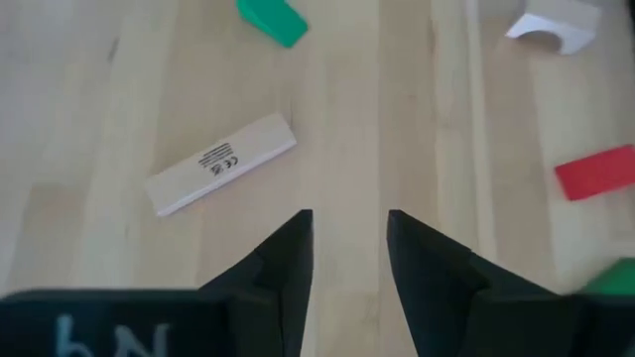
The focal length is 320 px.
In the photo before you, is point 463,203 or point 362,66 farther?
point 362,66

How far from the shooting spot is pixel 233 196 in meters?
0.261

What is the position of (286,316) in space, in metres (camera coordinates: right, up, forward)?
(-0.007, -0.031, 0.071)

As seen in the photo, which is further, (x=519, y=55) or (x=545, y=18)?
(x=519, y=55)

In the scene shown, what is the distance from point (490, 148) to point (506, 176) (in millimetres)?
27

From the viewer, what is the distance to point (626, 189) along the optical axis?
26.8 centimetres

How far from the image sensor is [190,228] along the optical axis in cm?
25.4

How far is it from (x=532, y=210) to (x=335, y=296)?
17.6 centimetres

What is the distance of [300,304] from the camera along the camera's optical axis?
89 millimetres

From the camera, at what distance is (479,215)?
0.262m

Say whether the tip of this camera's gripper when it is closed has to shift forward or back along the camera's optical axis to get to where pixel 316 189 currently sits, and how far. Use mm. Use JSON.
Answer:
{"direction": "forward", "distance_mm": 155}

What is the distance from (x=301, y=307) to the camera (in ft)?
0.302

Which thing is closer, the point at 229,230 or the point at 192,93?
the point at 229,230

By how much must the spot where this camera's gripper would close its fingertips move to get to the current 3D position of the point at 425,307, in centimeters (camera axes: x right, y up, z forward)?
(1.6, -1.3, -3.1)

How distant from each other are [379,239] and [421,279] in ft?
0.590

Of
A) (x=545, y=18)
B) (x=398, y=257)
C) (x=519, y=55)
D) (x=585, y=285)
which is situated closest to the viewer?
(x=398, y=257)

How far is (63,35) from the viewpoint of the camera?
291mm

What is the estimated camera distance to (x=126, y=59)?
0.942 ft

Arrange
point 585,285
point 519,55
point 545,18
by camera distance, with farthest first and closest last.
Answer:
point 519,55
point 545,18
point 585,285

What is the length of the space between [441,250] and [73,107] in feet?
1.049

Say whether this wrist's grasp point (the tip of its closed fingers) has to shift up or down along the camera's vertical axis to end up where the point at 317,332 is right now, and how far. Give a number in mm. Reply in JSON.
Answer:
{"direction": "down", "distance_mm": 97}

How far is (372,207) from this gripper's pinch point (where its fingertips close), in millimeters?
156

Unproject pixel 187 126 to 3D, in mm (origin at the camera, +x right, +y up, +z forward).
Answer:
(-109, 44, 274)

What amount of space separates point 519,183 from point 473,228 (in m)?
0.057

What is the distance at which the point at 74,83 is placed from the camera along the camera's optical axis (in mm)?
280

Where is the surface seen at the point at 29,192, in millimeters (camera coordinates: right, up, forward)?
(-231, -12, 258)

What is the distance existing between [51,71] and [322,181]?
0.852 feet
